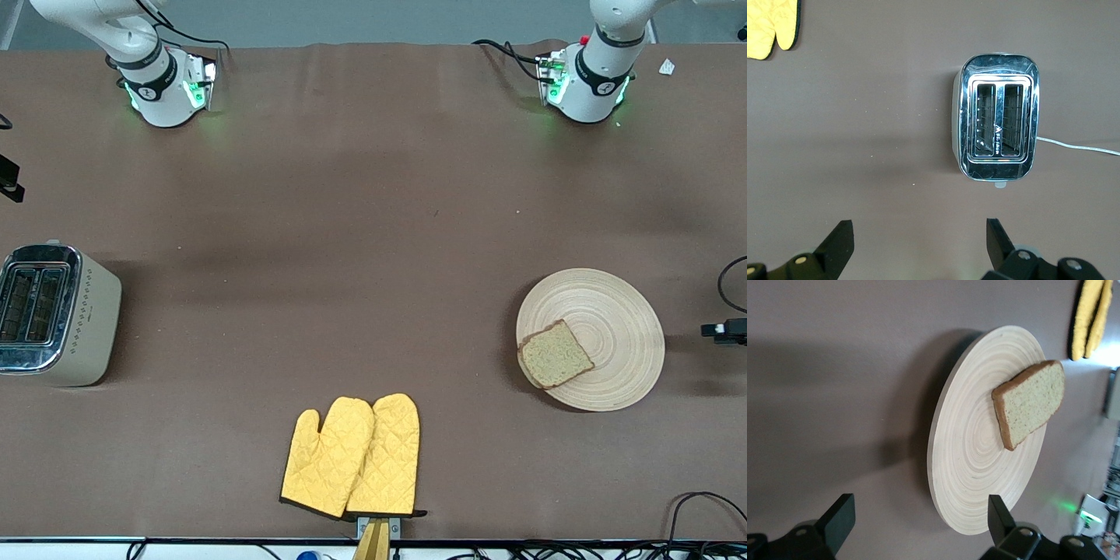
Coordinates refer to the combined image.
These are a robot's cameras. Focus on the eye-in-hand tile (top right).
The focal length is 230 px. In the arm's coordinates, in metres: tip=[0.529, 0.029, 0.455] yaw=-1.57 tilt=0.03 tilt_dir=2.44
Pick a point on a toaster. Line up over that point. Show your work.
Toaster: at (997, 134)
Spot straight below the gripper: (933, 139)
Offset right in the image ≈ 0.131 m
Offset up in the image ≈ 0.032 m
Image right, in the arm's axes = (cos(yaw), sin(yaw)) = (cos(-1.57), sin(-1.57)) = (0.001, -1.000)
Image up, in the arm's axes = (-sin(yaw), cos(yaw)) = (1.000, 0.001)
Move = offset right · image right + offset up · image up = 0.131 · (0.001, -1.000) + 0.032 · (1.000, 0.001) = (0.032, -0.131) m
Goal = tip + move = (0.529, 0.029) + (0.032, -0.131) = (0.561, -0.102) m
Distance to move = √(0.032² + (-0.131)²) = 0.135 m
Lined up before the move (within 0.02 m)? 0.135 ≥ 0.02, so no
